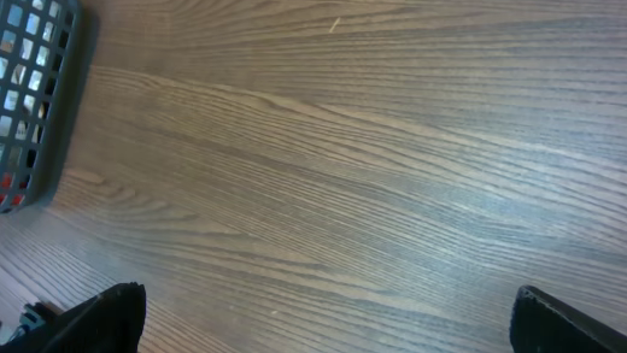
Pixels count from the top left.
nearer the camera? the spot at (107, 7) or the spot at (212, 219)
[A] the spot at (212, 219)
[B] the spot at (107, 7)
=> [A] the spot at (212, 219)
Check if the spot at (388, 170) is closer to camera than the spot at (511, 201).
[A] Yes
[B] No
=> [B] No
How far is the spot at (468, 330) from where the picture was taken?
[A] 556 mm
[B] 337 mm
=> [B] 337 mm
Which is nearer in depth, the spot at (557, 192) or the spot at (452, 87)?
[A] the spot at (452, 87)
[B] the spot at (557, 192)
=> [B] the spot at (557, 192)
